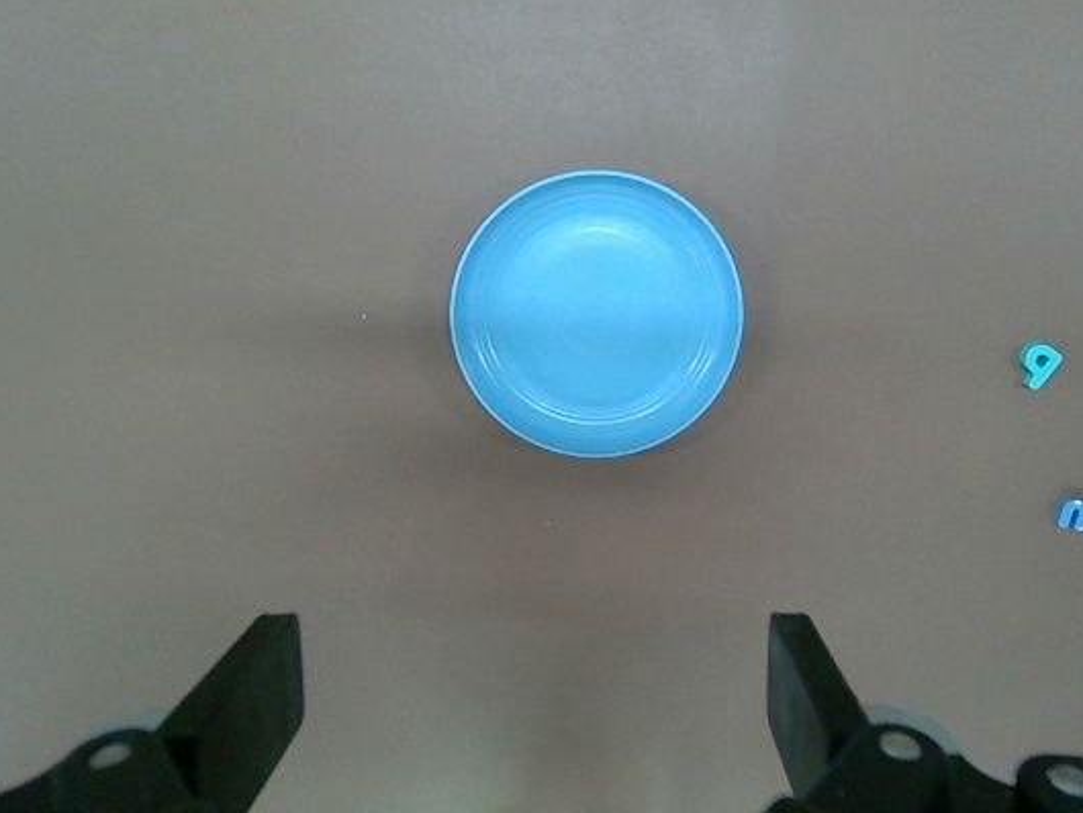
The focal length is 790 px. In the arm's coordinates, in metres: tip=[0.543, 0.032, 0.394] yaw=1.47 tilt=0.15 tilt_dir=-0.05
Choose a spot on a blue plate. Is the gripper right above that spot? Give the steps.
Blue plate: pixel (595, 307)
Where the gripper would land: (567, 285)
Error right in the image ≈ 0.020 m
Error up in the image ≈ -0.015 m
Image right, in the arm's axes = (cos(yaw), sin(yaw)) = (cos(1.47), sin(1.47)) = (0.101, 0.995)
Image up, in the arm's axes = (-sin(yaw), cos(yaw)) = (-0.995, 0.101)
Move = error right × image right + error up × image up = 0.020 × (0.101, 0.995) + (-0.015) × (-0.995, 0.101) = (0.017, 0.018) m
New position = tip + move = (0.543, 0.032) + (0.017, 0.018) = (0.560, 0.050) m
Length of the move = √(0.017² + 0.018²) = 0.025 m
Lined up (within 0.02 m)? 0.025 ≥ 0.02, so no
